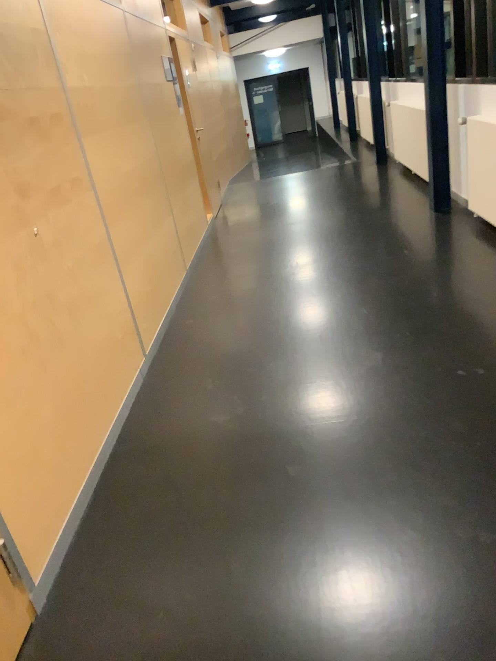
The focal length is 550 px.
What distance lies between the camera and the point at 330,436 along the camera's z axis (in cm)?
230

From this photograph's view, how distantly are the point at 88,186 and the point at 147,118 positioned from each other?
67.7 inches

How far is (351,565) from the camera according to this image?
1.68 metres

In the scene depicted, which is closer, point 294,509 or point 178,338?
point 294,509

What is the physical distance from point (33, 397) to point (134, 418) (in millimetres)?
882

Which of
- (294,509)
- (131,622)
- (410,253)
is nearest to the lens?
(131,622)

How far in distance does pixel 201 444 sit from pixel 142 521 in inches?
18.5

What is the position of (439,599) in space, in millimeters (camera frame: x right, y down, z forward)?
(536, 768, 1523)

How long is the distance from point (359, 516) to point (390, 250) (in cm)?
284

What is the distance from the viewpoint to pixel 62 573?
188 centimetres

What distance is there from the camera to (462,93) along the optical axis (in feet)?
14.6

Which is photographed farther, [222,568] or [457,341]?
[457,341]

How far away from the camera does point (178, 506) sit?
2.09 meters

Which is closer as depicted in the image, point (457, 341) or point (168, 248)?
point (457, 341)

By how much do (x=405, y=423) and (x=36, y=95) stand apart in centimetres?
207

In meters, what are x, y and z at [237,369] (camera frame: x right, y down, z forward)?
(-0.05, 0.25, 3.00)

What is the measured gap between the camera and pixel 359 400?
2500 mm

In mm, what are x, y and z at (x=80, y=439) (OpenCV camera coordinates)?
(-673, 467, 2209)

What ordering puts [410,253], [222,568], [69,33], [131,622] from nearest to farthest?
[131,622] → [222,568] → [69,33] → [410,253]

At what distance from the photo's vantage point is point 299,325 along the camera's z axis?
3.37m

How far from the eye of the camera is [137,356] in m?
3.11

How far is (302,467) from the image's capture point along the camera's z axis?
7.07ft

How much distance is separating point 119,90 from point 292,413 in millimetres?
2359
